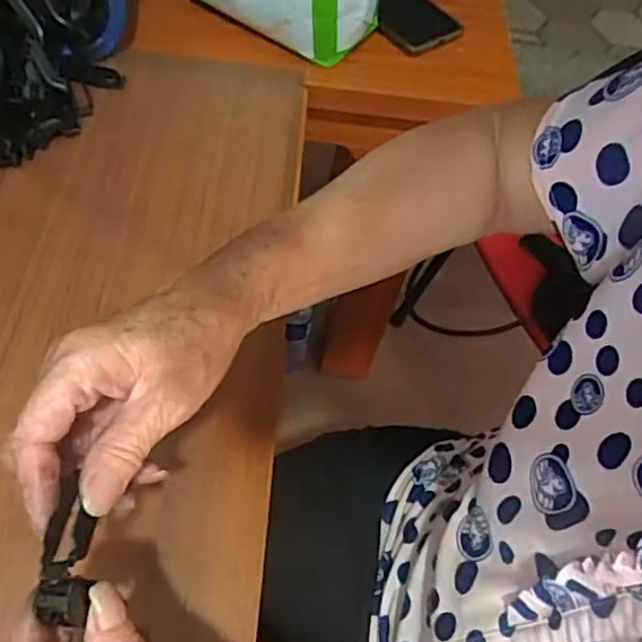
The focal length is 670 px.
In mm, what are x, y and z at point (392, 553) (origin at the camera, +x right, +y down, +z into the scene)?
(49, 163, 466)

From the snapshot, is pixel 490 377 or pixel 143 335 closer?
pixel 143 335

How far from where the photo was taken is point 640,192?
0.32 m

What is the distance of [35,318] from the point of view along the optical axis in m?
0.45

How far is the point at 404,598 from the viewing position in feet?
1.36

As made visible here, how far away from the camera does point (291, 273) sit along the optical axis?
0.33 metres

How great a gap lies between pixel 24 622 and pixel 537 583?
0.732 ft

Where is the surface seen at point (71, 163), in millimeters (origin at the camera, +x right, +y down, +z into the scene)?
(-200, -126, 524)

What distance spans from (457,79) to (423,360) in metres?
0.58

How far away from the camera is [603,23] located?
2.35 metres

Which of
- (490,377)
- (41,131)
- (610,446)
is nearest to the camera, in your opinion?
(610,446)

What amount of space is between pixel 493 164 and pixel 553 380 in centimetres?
13.1

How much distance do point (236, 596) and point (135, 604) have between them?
54 millimetres

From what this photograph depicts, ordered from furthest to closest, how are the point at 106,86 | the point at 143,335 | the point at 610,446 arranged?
1. the point at 106,86
2. the point at 610,446
3. the point at 143,335

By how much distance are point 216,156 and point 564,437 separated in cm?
35.6

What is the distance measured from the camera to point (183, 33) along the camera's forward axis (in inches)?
25.75

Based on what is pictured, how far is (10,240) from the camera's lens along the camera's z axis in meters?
0.47

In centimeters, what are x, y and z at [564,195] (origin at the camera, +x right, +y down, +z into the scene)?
(12.7, -6.5, 36.0)

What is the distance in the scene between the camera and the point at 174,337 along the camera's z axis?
0.913ft

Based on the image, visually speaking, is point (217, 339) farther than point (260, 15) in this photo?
No

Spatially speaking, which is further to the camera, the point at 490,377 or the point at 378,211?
the point at 490,377

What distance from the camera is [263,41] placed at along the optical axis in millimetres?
664

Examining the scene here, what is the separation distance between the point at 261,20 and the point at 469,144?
343 mm
